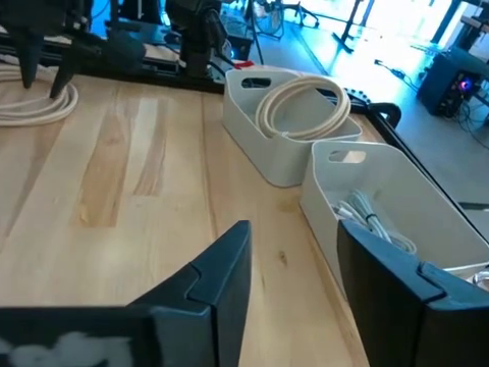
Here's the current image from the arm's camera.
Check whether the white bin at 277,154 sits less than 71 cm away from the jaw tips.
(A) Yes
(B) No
A
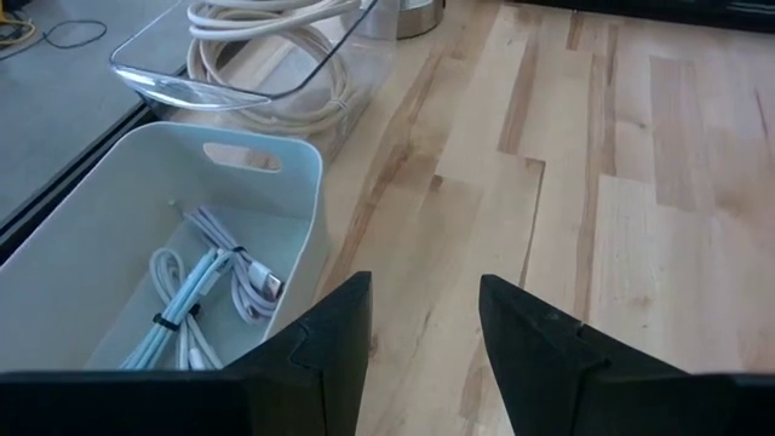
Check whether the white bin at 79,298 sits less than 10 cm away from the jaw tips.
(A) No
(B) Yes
A
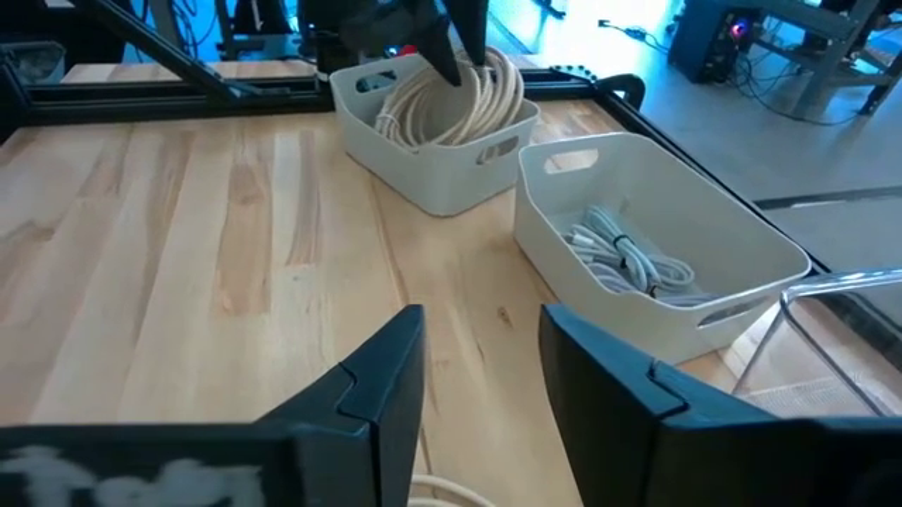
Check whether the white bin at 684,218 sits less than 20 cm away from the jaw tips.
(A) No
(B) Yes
A
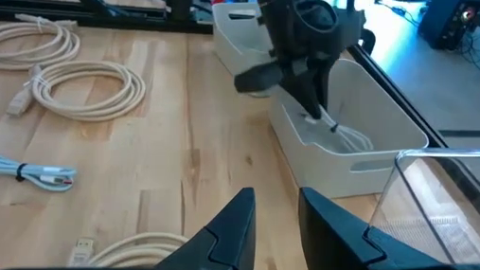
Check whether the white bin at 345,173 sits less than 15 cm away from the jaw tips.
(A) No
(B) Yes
A
